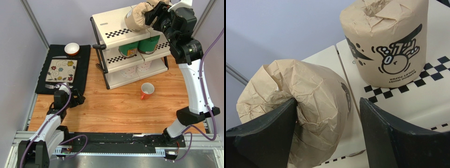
How far are the fingers' ends from the brown kraft paper towel roll @ (321, 116)? Answer in a sentence.
Answer:
The straight-line distance between the gripper tips and the brown kraft paper towel roll @ (321, 116) is 2.1cm.
